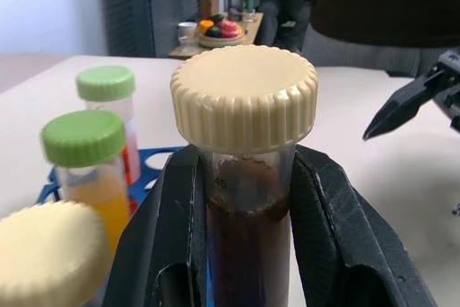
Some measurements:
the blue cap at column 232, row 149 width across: Not in view
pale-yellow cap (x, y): column 244, row 97
